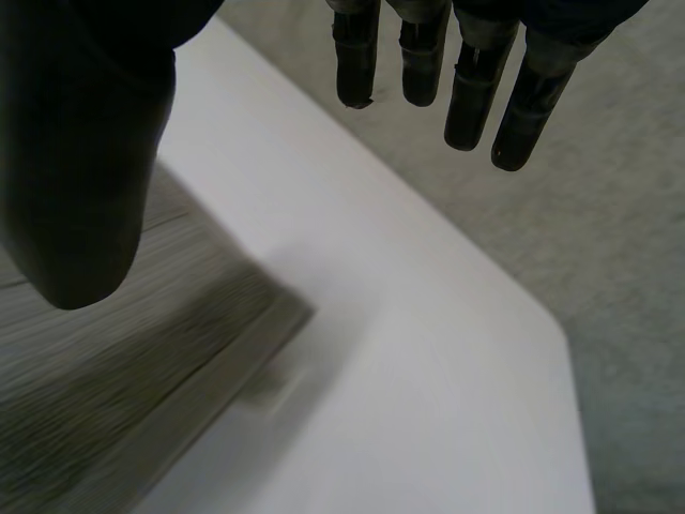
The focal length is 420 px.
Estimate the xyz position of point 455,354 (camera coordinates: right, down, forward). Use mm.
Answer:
(116, 101, 419)

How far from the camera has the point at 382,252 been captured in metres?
0.473

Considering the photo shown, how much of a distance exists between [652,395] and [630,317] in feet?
0.457

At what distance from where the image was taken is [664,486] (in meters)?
0.685

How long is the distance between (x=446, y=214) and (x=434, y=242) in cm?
10.2

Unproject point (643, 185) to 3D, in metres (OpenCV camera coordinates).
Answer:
(0.390, -0.087, 0.534)

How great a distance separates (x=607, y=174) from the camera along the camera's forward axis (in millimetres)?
544

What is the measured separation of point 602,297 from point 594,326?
4.9 centimetres

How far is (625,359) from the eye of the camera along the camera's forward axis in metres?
0.626

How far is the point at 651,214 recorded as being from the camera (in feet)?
1.780

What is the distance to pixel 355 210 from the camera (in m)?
0.510

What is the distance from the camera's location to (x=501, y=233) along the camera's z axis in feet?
2.050

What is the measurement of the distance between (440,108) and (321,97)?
0.597ft

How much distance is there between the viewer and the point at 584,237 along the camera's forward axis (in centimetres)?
58.3

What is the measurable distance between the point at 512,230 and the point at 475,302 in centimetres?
16.8

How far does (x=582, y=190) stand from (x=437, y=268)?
0.779ft

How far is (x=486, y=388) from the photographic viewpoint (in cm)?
41.7

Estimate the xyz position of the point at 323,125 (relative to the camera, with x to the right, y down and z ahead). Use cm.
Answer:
(-2.2, -18.6, 61.5)
